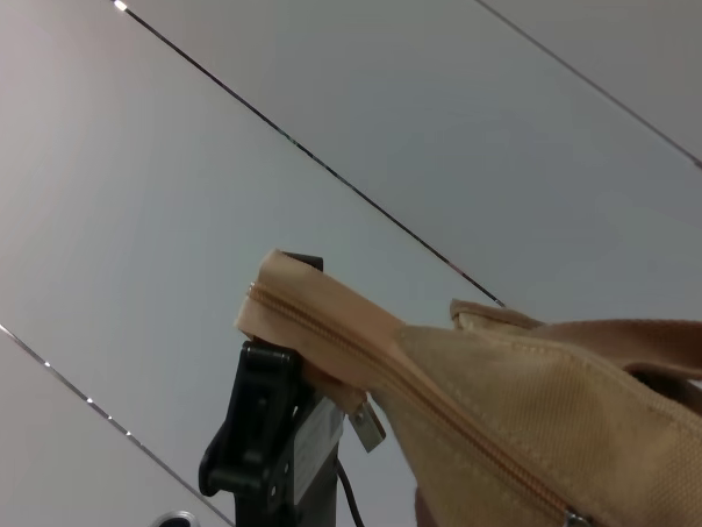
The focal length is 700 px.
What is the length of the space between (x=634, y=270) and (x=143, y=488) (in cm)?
56.0

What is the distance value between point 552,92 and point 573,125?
0.033 metres

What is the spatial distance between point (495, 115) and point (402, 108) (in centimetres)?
11.7

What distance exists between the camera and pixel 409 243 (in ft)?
2.938

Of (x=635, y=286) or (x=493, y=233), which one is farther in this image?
(x=493, y=233)

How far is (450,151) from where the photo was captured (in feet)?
2.347

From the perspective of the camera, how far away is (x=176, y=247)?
0.862 metres

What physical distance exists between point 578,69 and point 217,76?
52.4cm

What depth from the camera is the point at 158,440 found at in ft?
2.607

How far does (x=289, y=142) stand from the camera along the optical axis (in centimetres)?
91.3

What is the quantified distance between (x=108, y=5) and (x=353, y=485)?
2.261ft

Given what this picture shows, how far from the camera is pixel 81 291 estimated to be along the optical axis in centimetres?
83.3

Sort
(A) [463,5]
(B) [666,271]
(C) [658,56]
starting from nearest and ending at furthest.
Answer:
(C) [658,56] → (A) [463,5] → (B) [666,271]

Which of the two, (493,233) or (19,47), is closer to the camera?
(493,233)

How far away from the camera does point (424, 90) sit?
66.7cm

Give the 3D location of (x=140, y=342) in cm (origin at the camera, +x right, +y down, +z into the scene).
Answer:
(-24.5, 9.2, 82.3)

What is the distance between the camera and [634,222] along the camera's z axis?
2.011ft

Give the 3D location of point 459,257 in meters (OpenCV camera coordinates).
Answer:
(0.134, -0.007, 0.868)

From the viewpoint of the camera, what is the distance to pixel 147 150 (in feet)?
2.933

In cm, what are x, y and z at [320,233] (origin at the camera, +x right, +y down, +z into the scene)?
(-3.9, -3.8, 88.7)

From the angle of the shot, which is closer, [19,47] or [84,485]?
[84,485]

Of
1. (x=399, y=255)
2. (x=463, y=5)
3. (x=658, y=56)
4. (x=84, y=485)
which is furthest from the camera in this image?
(x=399, y=255)

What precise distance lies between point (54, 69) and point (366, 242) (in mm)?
457
